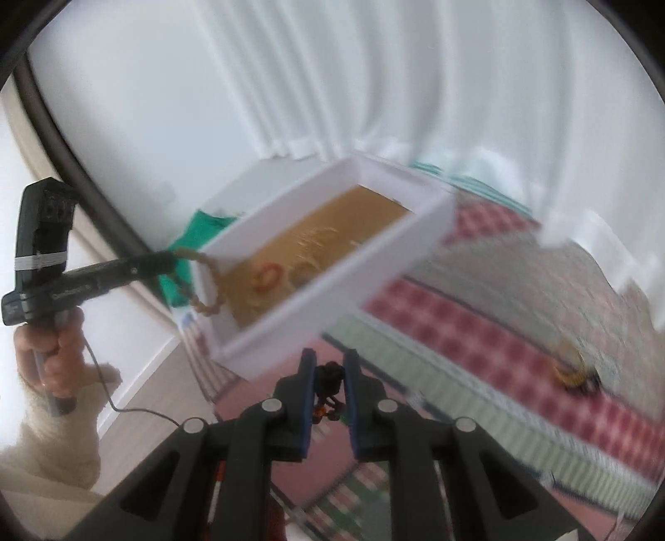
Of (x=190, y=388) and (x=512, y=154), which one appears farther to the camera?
(x=190, y=388)

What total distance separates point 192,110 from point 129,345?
1261 mm

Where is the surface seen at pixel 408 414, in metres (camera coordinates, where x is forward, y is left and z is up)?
(0.069, -0.025, -0.039)

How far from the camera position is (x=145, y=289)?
769mm

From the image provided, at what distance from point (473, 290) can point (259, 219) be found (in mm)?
463

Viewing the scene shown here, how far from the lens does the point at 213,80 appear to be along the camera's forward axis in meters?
0.71

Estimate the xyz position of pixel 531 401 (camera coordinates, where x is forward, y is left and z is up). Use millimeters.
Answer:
(237, -275, -155)

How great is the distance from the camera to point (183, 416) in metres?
1.07

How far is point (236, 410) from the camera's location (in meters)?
0.36

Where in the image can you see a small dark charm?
(328,371)

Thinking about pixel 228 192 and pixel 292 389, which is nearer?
pixel 292 389

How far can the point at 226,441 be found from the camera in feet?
0.20

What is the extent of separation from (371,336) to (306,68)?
2.290ft

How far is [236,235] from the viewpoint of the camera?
547 mm

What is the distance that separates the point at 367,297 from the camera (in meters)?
0.42

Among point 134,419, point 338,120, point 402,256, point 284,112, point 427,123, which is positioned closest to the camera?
point 402,256

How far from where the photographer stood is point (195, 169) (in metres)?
0.88

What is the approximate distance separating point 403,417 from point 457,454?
21 mm
